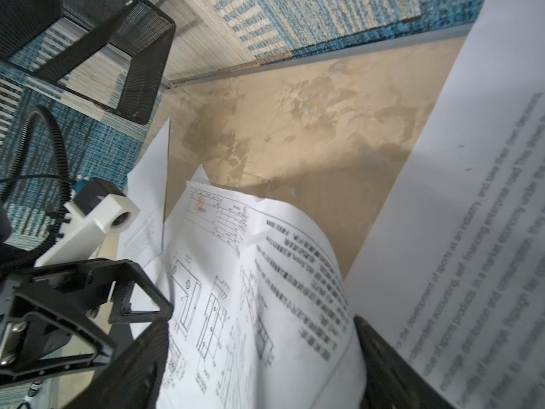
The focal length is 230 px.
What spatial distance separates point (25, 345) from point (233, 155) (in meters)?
0.23

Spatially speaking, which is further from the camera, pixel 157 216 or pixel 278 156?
pixel 157 216

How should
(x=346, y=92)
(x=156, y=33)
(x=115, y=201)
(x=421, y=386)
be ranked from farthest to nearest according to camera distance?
(x=156, y=33) → (x=115, y=201) → (x=346, y=92) → (x=421, y=386)

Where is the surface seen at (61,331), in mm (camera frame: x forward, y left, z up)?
(181, 177, -100)

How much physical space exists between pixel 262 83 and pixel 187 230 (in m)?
0.19

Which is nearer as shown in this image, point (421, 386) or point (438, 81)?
point (421, 386)

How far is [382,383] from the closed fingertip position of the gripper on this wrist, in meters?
0.05

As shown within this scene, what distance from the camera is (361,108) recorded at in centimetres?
16.5

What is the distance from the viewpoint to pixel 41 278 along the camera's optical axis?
189 millimetres

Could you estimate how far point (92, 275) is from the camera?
228 millimetres

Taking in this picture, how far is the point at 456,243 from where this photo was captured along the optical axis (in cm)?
11.2

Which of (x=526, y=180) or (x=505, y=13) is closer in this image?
(x=526, y=180)

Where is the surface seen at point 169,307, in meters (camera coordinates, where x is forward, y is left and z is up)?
(0.257, 0.119, -0.110)

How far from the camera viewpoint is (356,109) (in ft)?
0.55

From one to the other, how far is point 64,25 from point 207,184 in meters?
0.51

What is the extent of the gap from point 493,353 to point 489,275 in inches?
1.10

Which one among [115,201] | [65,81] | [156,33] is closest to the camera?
[115,201]

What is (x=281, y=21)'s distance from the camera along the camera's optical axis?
230mm

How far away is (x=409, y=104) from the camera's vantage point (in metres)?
0.14

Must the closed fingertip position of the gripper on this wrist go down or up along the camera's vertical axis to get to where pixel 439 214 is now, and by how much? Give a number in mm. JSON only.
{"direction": "up", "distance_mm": 45}

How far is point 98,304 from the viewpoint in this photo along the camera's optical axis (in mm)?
246

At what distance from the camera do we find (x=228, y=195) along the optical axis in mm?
245

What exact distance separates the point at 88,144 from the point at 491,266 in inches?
30.07

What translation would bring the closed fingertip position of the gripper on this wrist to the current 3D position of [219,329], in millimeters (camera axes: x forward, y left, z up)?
(105, 40, -53)

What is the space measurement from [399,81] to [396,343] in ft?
0.47

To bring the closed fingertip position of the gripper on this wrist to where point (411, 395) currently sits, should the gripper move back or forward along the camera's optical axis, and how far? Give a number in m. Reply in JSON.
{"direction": "back", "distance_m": 0.033}

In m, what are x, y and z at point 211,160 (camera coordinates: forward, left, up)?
(0.294, 0.080, 0.053)
